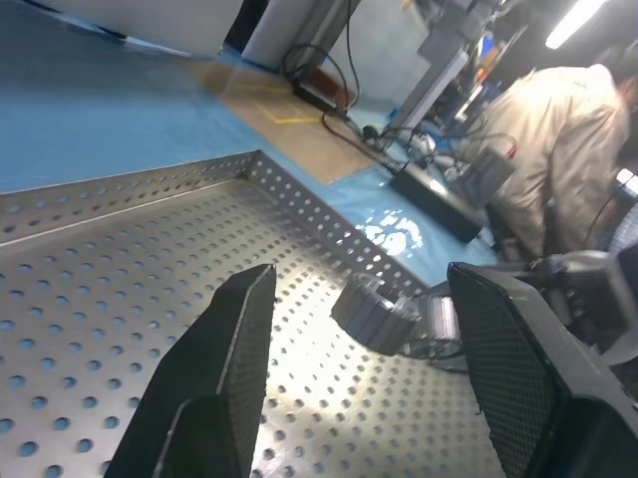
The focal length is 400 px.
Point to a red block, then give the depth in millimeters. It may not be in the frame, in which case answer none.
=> none
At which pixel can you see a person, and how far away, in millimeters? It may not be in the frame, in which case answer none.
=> column 563, row 149, 1103 mm
